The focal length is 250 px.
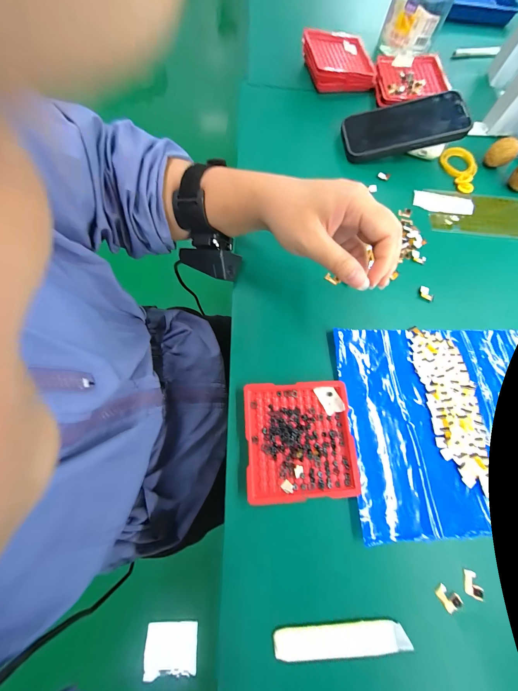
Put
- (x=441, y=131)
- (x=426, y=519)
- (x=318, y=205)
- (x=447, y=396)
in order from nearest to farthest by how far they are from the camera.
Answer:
(x=318, y=205), (x=426, y=519), (x=447, y=396), (x=441, y=131)

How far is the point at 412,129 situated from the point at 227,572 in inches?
21.30

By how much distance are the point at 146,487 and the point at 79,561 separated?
0.089m

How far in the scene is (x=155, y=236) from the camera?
25.2 cm

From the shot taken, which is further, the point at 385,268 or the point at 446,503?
the point at 446,503

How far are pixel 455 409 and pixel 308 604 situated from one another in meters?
0.219

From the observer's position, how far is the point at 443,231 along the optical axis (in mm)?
331

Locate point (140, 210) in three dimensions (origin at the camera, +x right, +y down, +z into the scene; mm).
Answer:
(-113, -129, 234)

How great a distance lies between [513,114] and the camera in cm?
36.3

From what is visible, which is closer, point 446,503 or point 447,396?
point 446,503

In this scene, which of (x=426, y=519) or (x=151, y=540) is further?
(x=151, y=540)

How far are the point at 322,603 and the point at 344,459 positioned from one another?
0.110 metres

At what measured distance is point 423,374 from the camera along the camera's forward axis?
0.260 m

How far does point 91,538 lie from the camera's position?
0.600 feet

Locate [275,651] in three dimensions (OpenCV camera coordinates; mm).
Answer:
(12, 225, 180)

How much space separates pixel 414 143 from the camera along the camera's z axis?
0.329 meters

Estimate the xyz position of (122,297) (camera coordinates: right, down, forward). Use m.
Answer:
(-0.145, -0.051, 0.261)

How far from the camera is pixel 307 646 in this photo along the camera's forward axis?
7.19 inches

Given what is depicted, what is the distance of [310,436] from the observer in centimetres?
23.1

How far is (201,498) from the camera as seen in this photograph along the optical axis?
320 millimetres

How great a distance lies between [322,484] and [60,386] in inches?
8.65

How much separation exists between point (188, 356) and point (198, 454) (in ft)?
0.384

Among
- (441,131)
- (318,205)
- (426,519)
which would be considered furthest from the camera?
(441,131)
